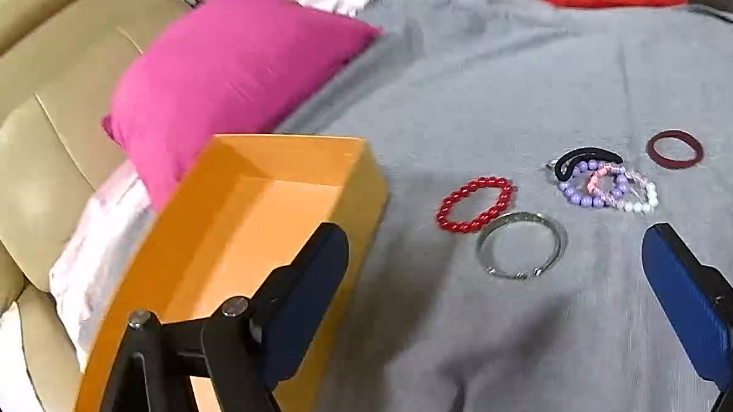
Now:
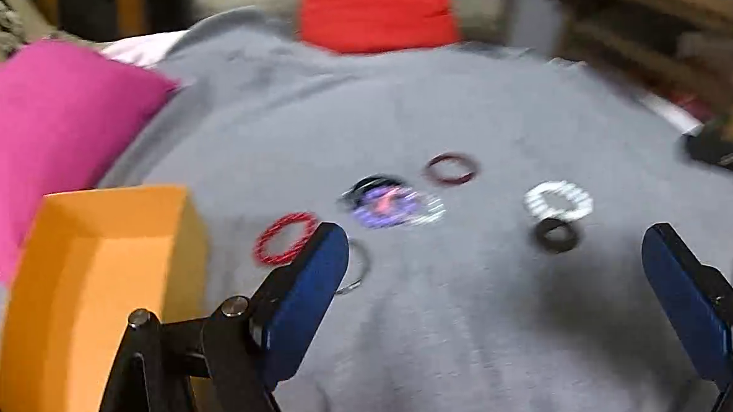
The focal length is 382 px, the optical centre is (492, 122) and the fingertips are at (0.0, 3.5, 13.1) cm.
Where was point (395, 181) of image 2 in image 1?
[608, 156]
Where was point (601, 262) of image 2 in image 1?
out of view
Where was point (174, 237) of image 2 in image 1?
[343, 189]
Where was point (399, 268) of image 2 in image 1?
[594, 259]
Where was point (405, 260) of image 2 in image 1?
[604, 251]
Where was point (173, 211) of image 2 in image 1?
[346, 162]
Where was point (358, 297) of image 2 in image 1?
[538, 287]
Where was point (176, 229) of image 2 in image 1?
[346, 181]
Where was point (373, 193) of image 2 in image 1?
[582, 167]
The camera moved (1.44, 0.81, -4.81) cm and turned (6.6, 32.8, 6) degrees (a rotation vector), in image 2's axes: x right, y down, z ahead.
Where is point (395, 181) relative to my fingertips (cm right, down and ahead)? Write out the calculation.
Match in image 1: (608, 156)
Lens distortion: too large to triangulate
Estimated depth ≈ 37.5 cm
Right of the camera ≈ -9.8 cm
Down from the camera ≈ 6.0 cm
Offset = (right, down, depth) - fingertips = (-9.8, 6.0, 37.5) - (0.0, 3.5, 13.1) = (-9.8, 2.5, 24.4) cm
Between the fingers? no
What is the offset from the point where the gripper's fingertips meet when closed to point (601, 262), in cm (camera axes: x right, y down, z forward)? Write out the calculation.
Match in image 1: out of view, so can't triangulate
Estimated depth ≈ 31.2 cm
Right of the camera ≈ 9.6 cm
Down from the camera ≈ 12.4 cm
Offset = (right, down, depth) - fingertips = (9.6, 12.4, 31.2) - (0.0, 3.5, 13.1) = (9.6, 8.9, 18.1) cm
Between the fingers? no
